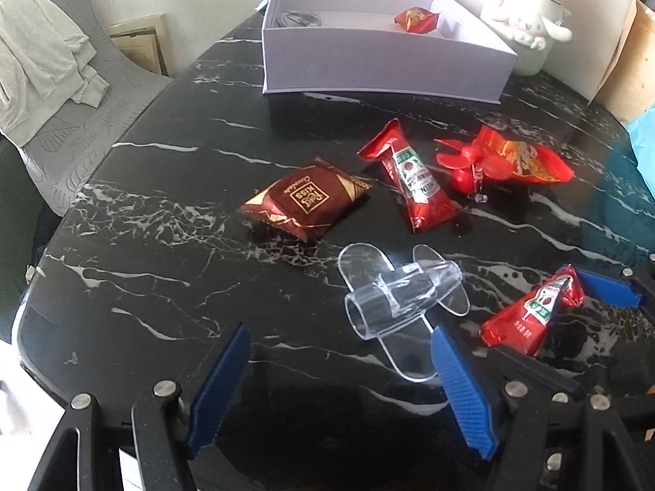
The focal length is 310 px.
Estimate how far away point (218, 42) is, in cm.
29.7
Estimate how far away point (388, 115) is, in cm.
23.2
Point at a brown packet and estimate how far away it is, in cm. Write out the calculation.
Position in the image: (305, 202)
Edge pixels: (289, 174), (327, 230)
Apparent size = √((327 - 289)² + (230 - 174)²) = 68 px
Actual size ≈ 3.8 cm
Depth = focal length · actual size / apparent size = 310 · 3.8 / 68 = 17.3 cm
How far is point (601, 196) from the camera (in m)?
0.216
